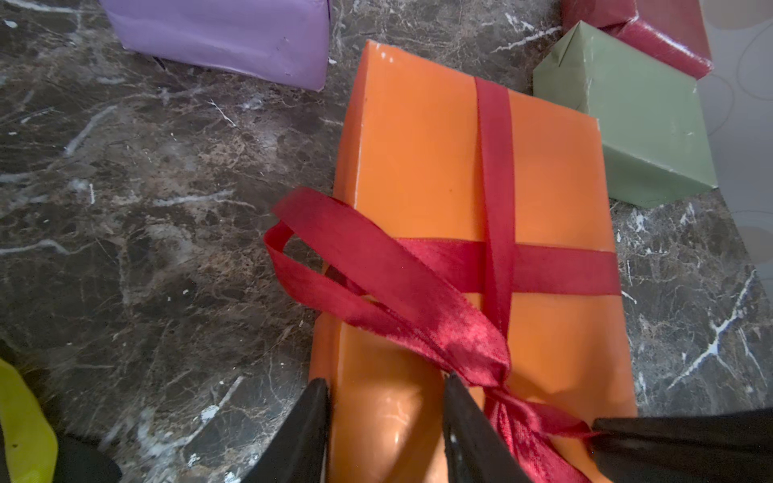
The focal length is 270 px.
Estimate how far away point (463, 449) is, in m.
0.072
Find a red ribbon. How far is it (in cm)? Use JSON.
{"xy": [417, 275], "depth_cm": 9.2}
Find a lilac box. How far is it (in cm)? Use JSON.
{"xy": [264, 39], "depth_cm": 18.3}
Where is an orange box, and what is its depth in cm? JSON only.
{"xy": [409, 176], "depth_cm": 11.1}
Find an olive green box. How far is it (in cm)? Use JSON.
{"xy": [594, 74], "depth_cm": 25.1}
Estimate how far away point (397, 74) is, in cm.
12.1
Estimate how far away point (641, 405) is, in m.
0.265
